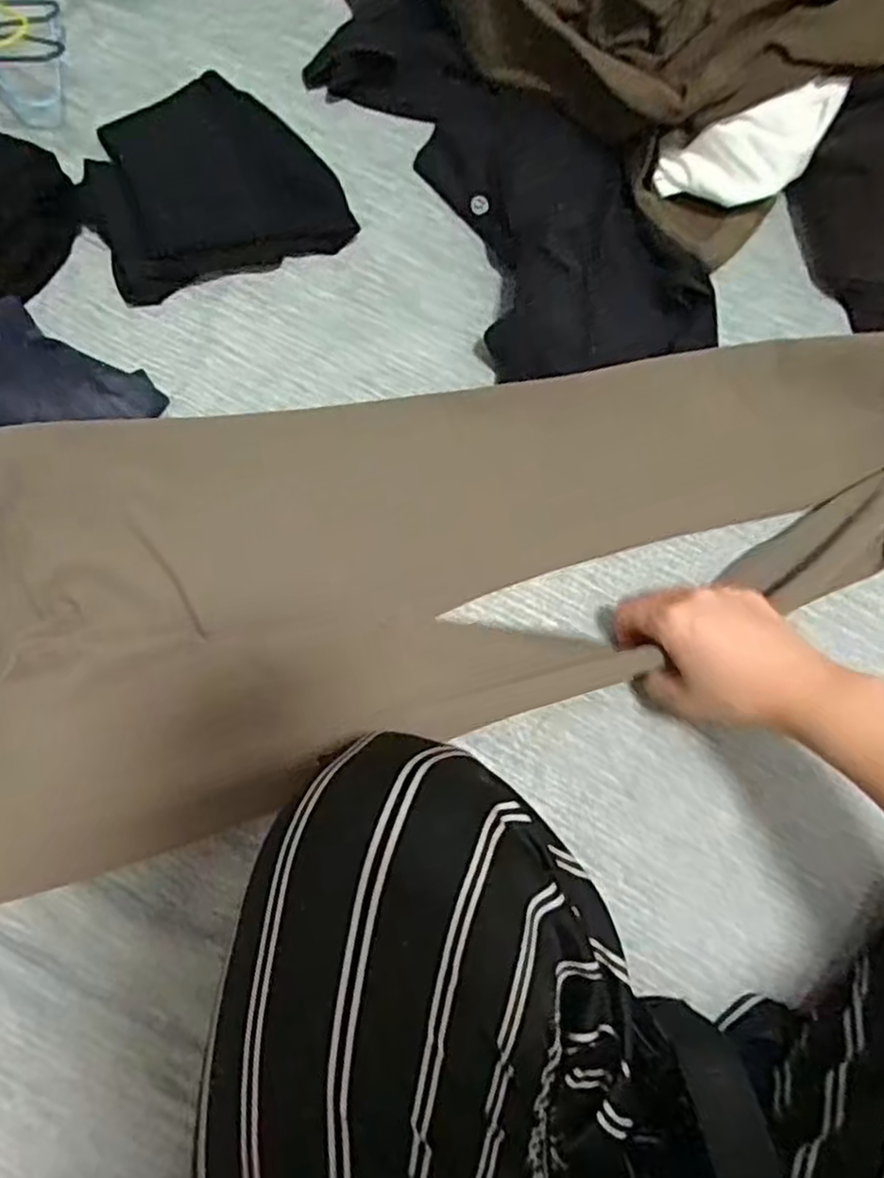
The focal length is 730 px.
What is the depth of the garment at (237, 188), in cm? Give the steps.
Endpoints: (115, 287), (339, 180)
Actual span: about 19.3 cm
Span in the image = sqrt((339 - 115)^2 + (287 - 180)^2) = 248 px
Distance from the camera = focal length * actual span / span in the image = 730 * 19.3 / 248 = 56.8 cm
